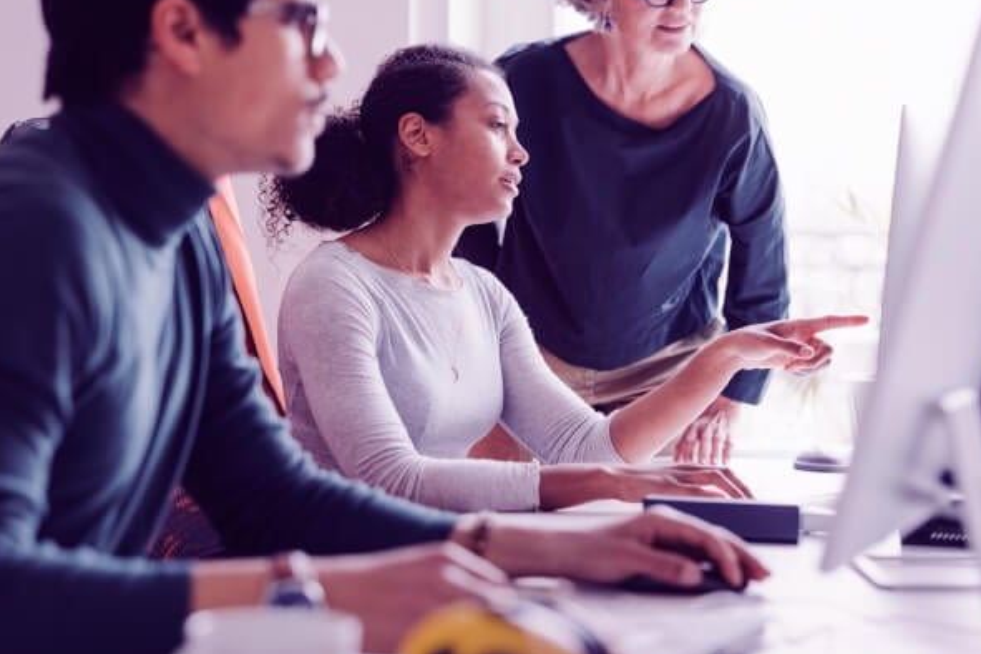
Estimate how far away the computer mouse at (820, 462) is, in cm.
206.8
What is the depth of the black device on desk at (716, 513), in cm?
143.3
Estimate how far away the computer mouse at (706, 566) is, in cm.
115.4
